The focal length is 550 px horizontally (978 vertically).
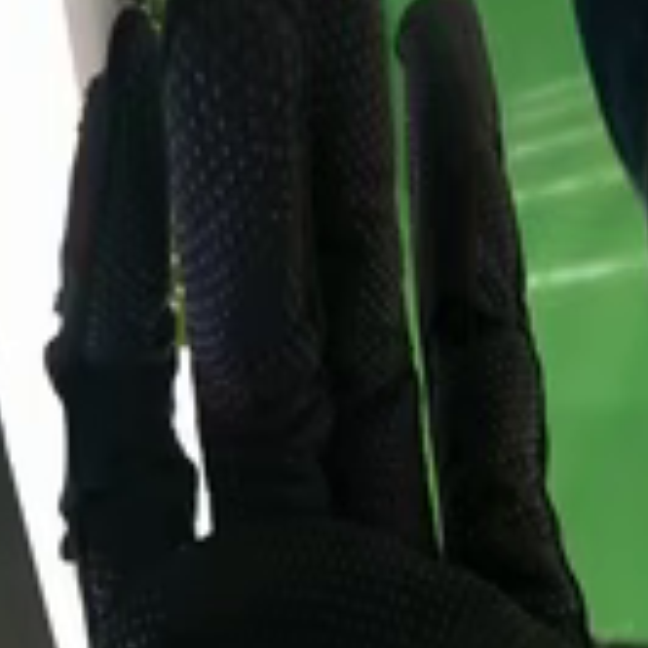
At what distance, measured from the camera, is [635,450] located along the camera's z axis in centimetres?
126.3

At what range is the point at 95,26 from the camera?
8.831 feet

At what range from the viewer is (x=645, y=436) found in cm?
125.1

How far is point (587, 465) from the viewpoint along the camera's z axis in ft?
4.272

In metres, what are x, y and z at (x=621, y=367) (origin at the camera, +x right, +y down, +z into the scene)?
(0.671, 0.055, 1.239)

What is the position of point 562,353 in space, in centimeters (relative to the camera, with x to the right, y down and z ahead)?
(55.2, 3.7, 127.2)

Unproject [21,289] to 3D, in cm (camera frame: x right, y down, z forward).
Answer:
(-158.3, -10.3, 287.6)

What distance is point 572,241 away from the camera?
119.7 cm

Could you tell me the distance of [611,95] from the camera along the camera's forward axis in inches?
26.43

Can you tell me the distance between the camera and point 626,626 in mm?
1340

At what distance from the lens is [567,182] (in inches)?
45.98

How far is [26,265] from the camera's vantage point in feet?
9.330
